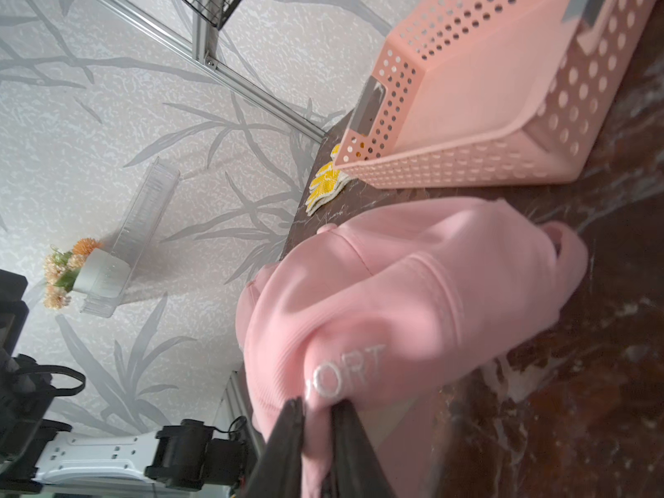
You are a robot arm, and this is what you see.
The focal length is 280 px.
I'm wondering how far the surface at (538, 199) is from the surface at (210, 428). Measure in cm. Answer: 56.2 cm
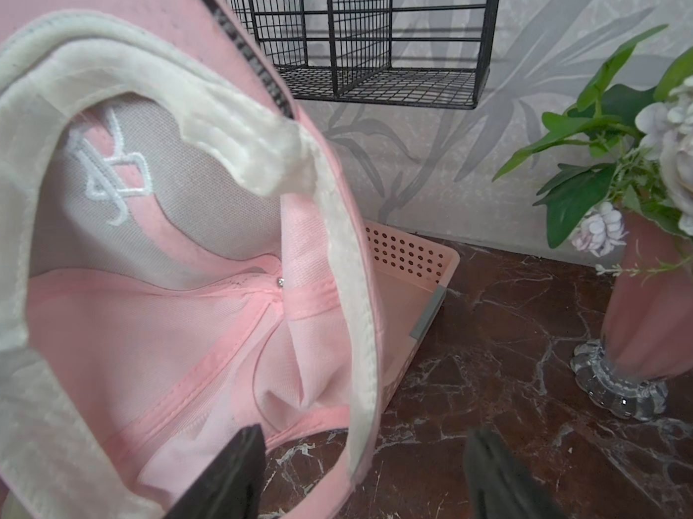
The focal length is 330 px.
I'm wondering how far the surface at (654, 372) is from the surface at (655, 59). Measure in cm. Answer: 32.7 cm
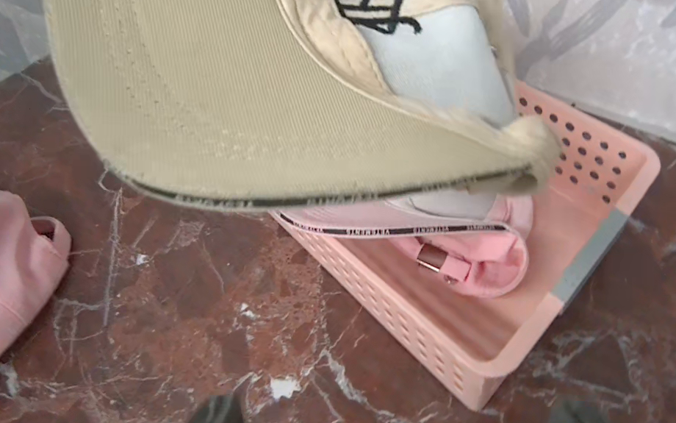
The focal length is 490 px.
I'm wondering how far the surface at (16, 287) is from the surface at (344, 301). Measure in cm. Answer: 24.7 cm
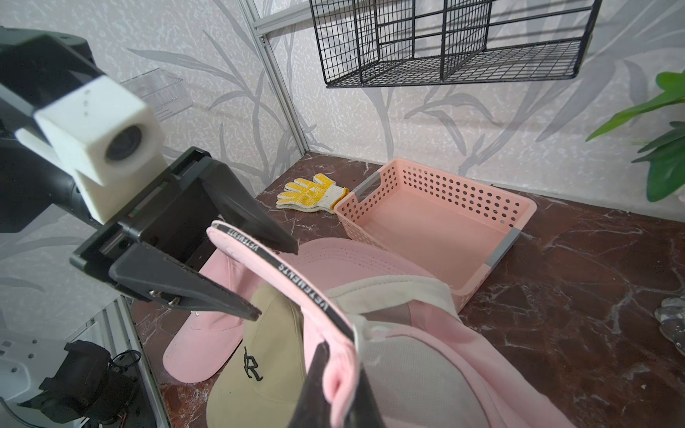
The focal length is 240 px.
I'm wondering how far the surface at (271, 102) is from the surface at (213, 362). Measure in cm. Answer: 74.0 cm
